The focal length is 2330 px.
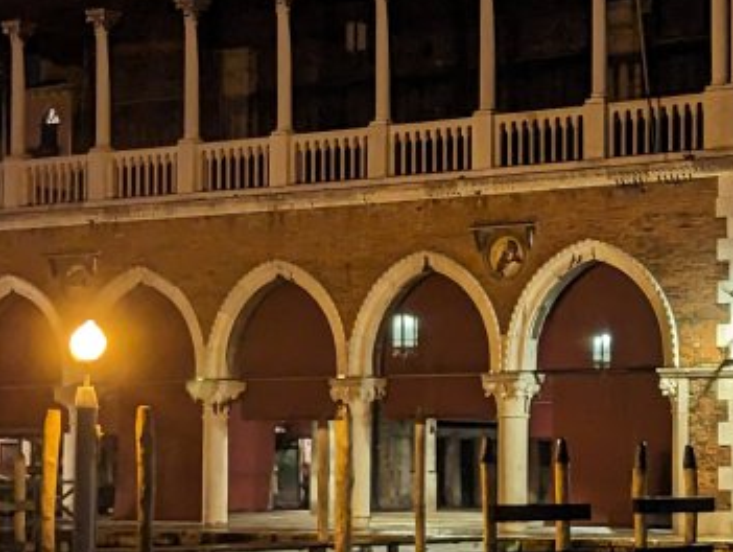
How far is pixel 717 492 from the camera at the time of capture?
24283 mm

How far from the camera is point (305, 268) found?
27840 millimetres

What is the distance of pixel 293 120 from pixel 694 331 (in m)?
7.17

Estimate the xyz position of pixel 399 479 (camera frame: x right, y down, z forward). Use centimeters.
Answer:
(44, 271, 3102)

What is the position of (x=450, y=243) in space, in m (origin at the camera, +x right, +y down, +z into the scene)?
(0.95, -0.37, 26.51)

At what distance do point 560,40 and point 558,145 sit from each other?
215 cm

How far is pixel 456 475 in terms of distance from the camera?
31.4 metres

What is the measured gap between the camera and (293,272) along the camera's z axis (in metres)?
27.9

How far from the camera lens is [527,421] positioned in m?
26.1

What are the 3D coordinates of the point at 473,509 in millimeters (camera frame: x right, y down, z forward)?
(1430, 3131, 31298)

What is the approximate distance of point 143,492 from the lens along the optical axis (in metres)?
21.3

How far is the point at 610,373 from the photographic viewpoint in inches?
1006

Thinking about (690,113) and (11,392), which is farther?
(11,392)

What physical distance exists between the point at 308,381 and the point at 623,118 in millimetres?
5379

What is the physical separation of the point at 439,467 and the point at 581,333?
577cm

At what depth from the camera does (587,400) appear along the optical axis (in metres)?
26.0

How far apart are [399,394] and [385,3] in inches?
180

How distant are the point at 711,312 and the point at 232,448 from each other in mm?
8134

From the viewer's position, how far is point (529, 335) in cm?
2590

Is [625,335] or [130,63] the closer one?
[625,335]

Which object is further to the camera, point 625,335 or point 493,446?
point 493,446
